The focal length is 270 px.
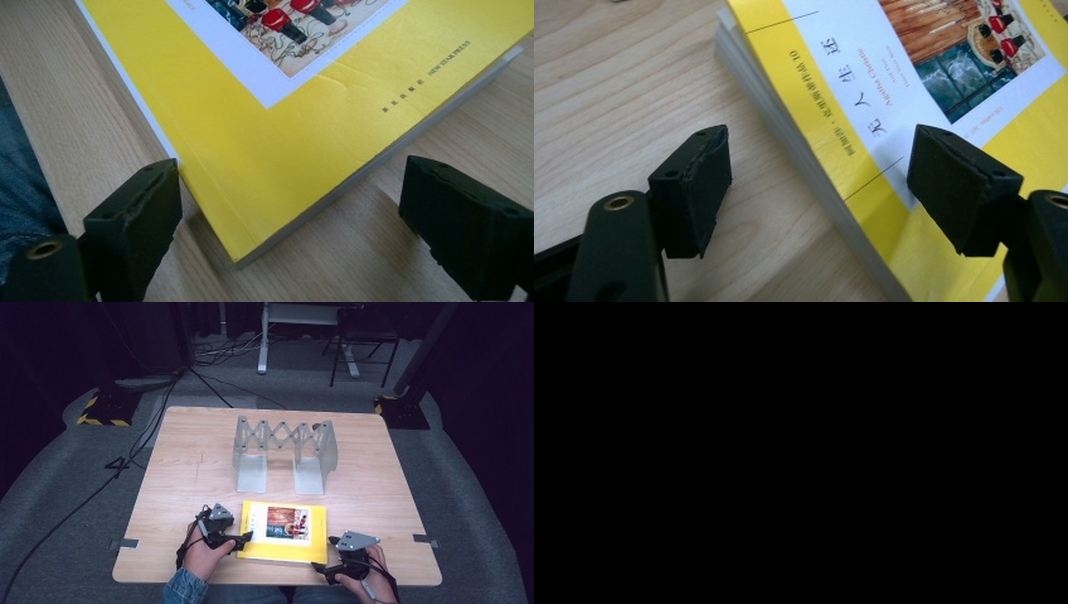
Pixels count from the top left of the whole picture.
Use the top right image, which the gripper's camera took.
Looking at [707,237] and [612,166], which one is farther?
[612,166]

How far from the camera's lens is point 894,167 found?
97 mm

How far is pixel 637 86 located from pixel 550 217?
0.056 meters

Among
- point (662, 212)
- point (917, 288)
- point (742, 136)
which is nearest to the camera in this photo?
point (662, 212)

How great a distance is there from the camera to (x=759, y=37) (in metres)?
0.094

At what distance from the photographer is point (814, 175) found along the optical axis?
0.106m

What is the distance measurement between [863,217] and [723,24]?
0.095 metres

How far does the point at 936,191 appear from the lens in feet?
0.267

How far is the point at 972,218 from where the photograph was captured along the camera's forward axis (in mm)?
68

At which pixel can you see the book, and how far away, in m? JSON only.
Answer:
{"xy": [912, 95], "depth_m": 0.117}

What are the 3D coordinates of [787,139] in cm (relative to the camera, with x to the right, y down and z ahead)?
(-0.5, -0.5, 11.1)

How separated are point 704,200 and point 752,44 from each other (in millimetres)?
54

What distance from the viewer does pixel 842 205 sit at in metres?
0.094

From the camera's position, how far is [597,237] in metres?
0.053

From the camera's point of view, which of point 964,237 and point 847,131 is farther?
point 847,131

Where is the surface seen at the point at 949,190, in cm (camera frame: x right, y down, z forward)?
(4.1, 1.1, 7.6)

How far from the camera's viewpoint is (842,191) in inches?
3.60

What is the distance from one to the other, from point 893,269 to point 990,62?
0.406 ft
